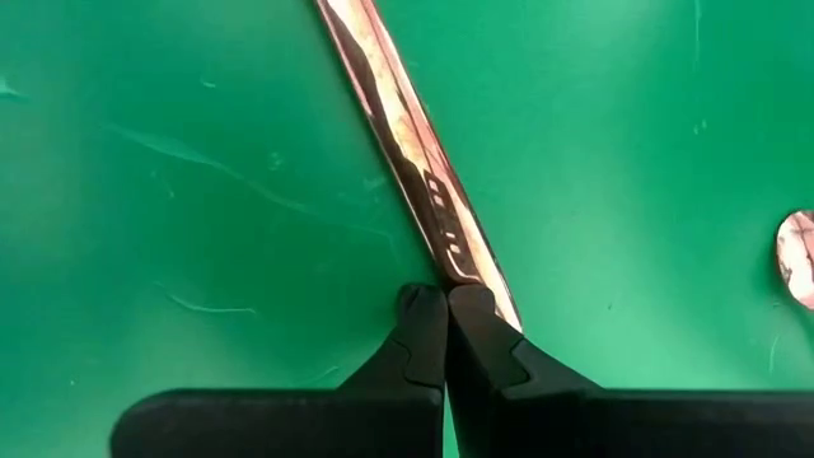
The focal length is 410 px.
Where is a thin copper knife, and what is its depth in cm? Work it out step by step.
Pixel: (427, 180)
Edge pixels: (396, 176), (444, 153)
Size in the image = √((444 − 396)² + (176 − 153)²) = 53 px
Physical size ≈ 1.3 cm
Distance = focal length × physical size / size in the image = 410 × 1.3 / 53 = 10.1 cm
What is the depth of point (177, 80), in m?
0.083
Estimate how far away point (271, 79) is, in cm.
8.6
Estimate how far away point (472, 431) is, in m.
0.078
